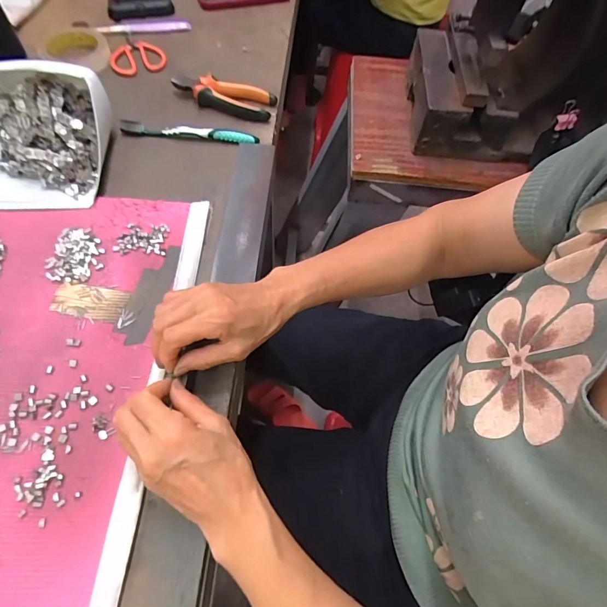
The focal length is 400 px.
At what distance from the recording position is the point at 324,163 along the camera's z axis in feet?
3.05

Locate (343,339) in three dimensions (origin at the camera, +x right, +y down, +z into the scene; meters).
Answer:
(0.057, 0.052, 0.577)

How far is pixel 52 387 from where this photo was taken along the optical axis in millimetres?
374

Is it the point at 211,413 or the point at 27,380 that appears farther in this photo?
the point at 27,380

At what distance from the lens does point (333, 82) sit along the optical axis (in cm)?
120.5

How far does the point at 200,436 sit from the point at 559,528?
22.8 centimetres

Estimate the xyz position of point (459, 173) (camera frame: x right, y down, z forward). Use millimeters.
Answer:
(236, -197, 608)

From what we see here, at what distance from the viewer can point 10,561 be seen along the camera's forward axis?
12.18 inches

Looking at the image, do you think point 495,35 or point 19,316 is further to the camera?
point 495,35

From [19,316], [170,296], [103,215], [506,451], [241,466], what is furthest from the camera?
[103,215]

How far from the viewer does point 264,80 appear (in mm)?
727

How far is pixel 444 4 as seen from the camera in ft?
3.37

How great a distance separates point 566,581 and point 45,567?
1.162ft

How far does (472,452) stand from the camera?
0.973 ft

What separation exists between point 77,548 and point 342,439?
34.1 cm

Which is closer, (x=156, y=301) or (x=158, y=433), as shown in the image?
(x=158, y=433)

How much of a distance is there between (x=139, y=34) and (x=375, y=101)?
16.35 inches

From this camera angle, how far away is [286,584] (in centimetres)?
27.7

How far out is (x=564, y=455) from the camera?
22.7 centimetres

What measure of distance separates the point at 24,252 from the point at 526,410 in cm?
50.6

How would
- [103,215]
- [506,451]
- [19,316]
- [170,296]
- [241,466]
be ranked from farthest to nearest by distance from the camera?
[103,215] → [19,316] → [170,296] → [241,466] → [506,451]

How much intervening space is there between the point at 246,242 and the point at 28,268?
0.24 meters

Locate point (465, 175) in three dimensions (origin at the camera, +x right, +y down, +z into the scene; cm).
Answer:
(24.4, -19.3, 60.7)
